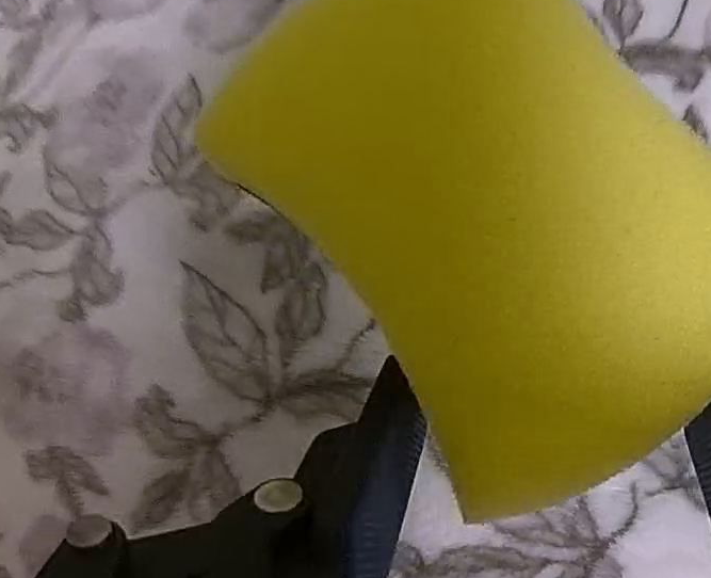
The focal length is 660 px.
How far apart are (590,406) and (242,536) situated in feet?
0.167

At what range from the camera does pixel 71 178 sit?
26.5 centimetres

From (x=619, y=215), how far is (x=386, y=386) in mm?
49

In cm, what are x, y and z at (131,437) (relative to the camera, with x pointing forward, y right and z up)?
(22.1, -8.2, -5.3)

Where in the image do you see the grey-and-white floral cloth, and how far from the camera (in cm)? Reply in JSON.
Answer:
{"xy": [20, 134], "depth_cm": 28.2}

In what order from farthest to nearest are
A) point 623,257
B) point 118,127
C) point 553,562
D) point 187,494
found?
point 118,127
point 187,494
point 553,562
point 623,257

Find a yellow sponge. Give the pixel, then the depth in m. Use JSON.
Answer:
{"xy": [500, 209], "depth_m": 0.089}

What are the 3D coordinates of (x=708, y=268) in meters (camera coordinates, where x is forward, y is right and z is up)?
(0.086, 0.051, 0.002)

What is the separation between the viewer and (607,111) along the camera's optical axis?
91 mm

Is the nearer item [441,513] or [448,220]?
[448,220]

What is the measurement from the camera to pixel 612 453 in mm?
89

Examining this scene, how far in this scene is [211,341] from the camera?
0.228 meters

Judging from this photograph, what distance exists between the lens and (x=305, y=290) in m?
0.229

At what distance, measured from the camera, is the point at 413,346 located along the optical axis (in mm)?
98

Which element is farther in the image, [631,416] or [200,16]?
[200,16]

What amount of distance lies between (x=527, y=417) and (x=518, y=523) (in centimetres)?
11.6

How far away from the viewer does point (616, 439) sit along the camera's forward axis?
0.289 ft

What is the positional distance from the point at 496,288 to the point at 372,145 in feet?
0.092

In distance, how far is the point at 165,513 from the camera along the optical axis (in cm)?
21.0
